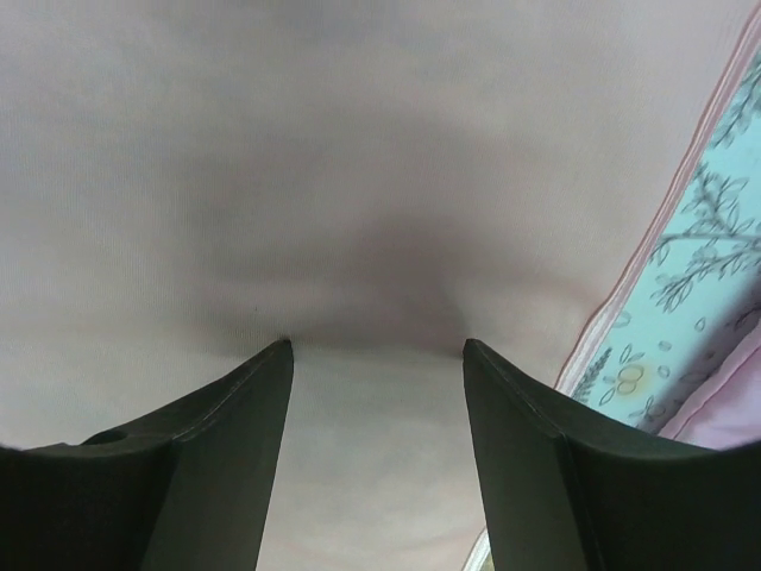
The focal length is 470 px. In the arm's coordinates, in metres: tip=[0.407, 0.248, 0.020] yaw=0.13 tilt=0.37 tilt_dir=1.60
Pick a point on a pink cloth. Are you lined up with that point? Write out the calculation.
Pink cloth: pixel (719, 416)
Going straight down, the gripper lands at: (376, 343)
Gap right in the picture ≈ 0.115 m
Gap up in the picture ≈ -0.024 m
Picture right, in the arm's axes = (cos(yaw), sin(yaw)) = (cos(0.13), sin(0.13)) = (0.992, 0.130)
Picture up, in the arm's axes = (-sin(yaw), cos(yaw)) = (-0.130, 0.992)
Move = gap right × picture right + gap up × picture up = 0.115 × (0.992, 0.130) + (-0.024) × (-0.130, 0.992) = (0.117, -0.009) m
Target = tip + move = (0.407, 0.248) + (0.117, -0.009) = (0.524, 0.239) m
Length of the move = √(0.117² + (-0.009)²) = 0.117 m
Lined up (within 0.02 m)? 0.117 ≥ 0.02, so no
